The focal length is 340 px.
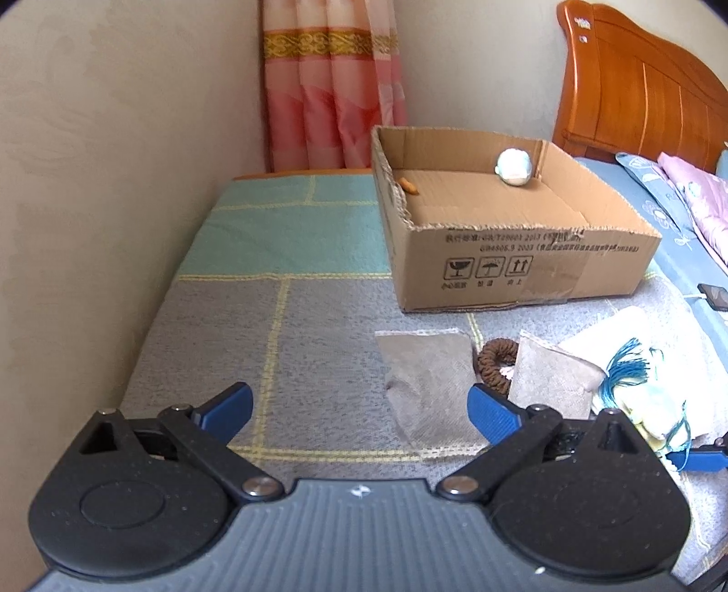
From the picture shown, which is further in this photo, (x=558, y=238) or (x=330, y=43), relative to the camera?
(x=330, y=43)

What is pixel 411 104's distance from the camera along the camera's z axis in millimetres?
998

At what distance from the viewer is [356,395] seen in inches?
8.32

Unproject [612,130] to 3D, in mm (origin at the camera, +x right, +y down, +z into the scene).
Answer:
(896, -626, 827)

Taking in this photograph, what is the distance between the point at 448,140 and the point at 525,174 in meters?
0.109

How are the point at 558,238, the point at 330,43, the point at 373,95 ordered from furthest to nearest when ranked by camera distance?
the point at 373,95
the point at 330,43
the point at 558,238

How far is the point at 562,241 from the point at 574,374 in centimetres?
10.0

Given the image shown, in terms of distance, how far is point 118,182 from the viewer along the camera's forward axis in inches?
8.35

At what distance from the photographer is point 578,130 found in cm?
85.1

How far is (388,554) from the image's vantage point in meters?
0.041

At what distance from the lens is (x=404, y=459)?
0.180 m

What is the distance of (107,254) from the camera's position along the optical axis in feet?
0.681

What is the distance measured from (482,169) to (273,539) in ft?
1.573

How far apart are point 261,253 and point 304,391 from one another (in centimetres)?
15.9

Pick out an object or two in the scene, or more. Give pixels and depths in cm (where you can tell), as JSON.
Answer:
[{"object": "pale blue-white plush ball", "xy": [514, 167], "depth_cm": 37.5}, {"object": "flat grey sachet", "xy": [427, 378], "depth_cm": 19.5}, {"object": "cloth-covered table", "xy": [281, 328], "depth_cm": 24.9}, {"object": "brown braided ring", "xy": [498, 364]}]

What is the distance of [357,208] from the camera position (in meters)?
0.372

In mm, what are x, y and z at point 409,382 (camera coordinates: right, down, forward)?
(29, 44, 194)

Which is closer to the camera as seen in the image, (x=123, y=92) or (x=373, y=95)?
(x=123, y=92)
